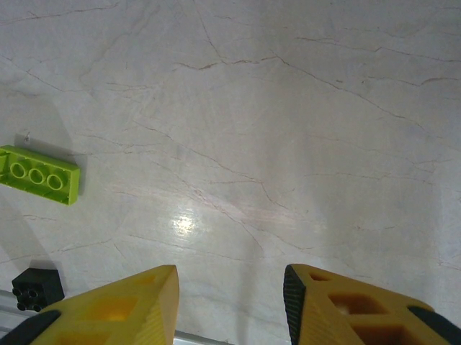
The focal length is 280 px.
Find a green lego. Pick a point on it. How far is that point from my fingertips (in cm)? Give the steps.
Where the fingertips would meet: pixel (231, 280), depth ≈ 9.3 cm
Green lego: pixel (39, 175), depth ≈ 22.8 cm
Ahead = object depth - fingertip depth = 22.8 - 9.3 = 13.5 cm
Right of the fingertips ≈ -15.3 cm
Down from the fingertips ≈ -3.4 cm
Distance = sqrt(ahead^2 + right^2 + down^2) = sqrt(13.5^2 + (-15.3)^2 + (-3.4)^2) = 20.7 cm
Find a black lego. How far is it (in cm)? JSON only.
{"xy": [34, 286], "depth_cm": 25.0}
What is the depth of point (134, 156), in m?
0.217
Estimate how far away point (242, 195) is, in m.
0.213
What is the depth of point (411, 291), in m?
0.216
